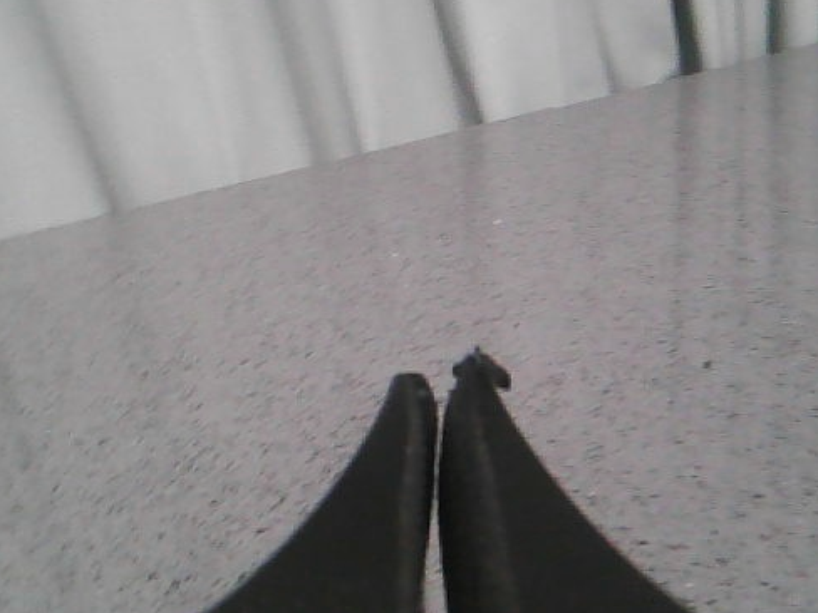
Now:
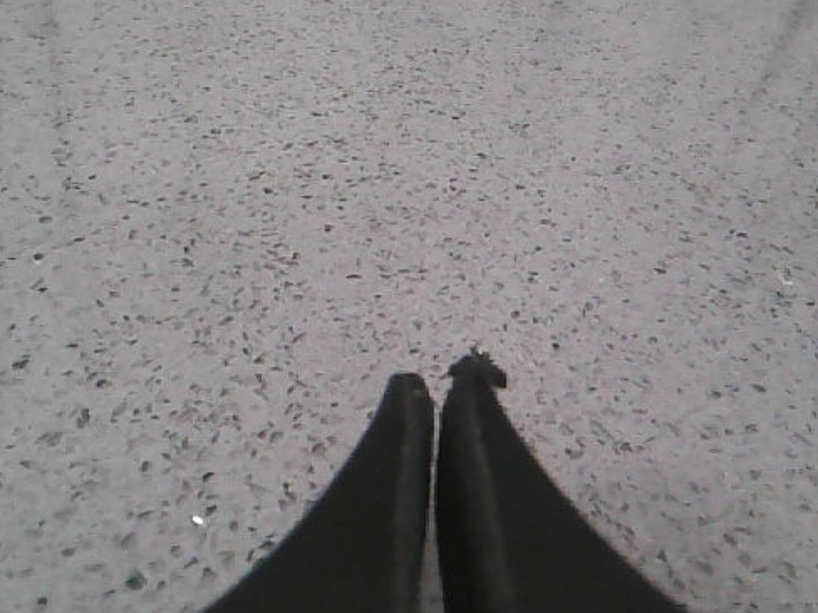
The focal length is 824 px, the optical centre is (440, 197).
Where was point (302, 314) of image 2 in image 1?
out of view
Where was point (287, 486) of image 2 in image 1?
out of view
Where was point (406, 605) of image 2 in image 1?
on the gripper
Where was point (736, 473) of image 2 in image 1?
out of view
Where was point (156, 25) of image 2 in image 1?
[103, 477]
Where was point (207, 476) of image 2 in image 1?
out of view
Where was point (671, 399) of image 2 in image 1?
out of view
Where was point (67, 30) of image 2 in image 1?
[26, 513]
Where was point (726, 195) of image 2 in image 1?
[619, 493]
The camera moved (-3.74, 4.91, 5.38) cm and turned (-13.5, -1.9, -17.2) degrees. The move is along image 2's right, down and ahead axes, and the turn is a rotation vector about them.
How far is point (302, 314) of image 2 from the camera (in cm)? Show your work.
In image 1: out of view, so can't triangulate
Depth by eye ≈ 18.5 cm
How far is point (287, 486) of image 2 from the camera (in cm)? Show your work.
In image 1: out of view, so can't triangulate
Depth by eye ≈ 15.0 cm
